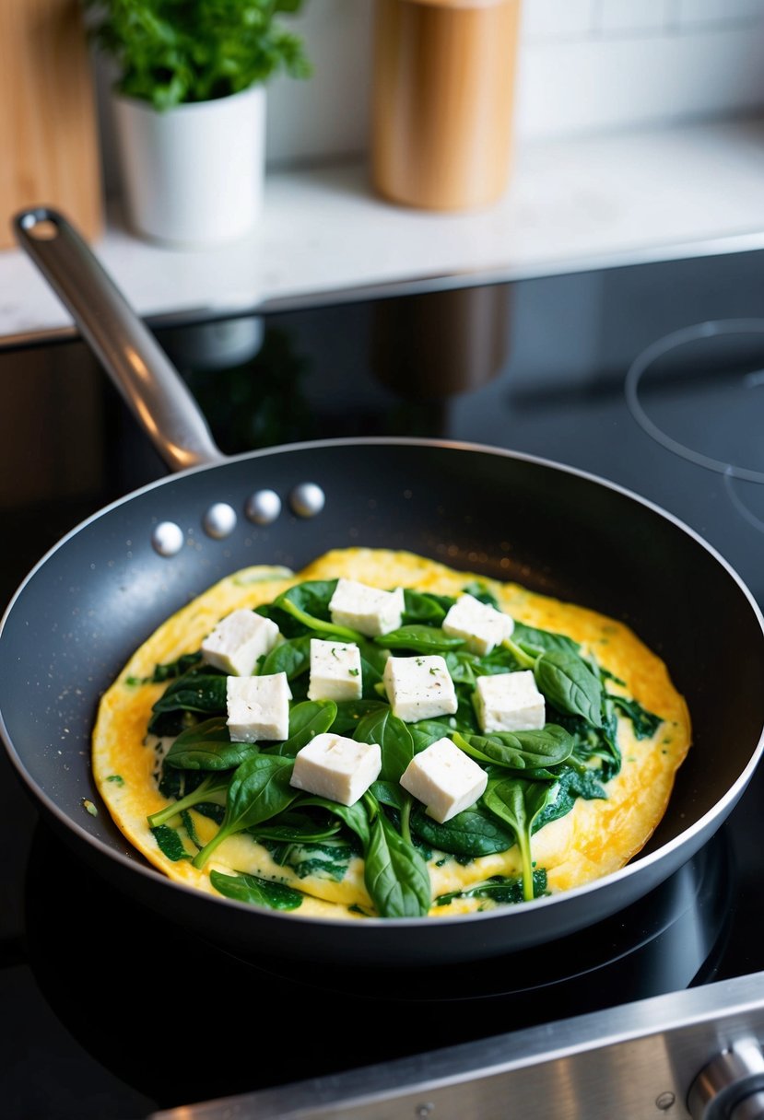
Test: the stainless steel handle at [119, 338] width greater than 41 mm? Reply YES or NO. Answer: NO.
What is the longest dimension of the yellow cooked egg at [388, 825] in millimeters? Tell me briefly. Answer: I make the yellow cooked egg at [388, 825] about 225 mm.
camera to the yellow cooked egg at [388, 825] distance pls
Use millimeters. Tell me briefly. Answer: About 687 mm.
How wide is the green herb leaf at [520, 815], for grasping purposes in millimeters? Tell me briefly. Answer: 23 mm wide.
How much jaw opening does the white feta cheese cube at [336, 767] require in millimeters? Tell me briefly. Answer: Looks like 25 mm.
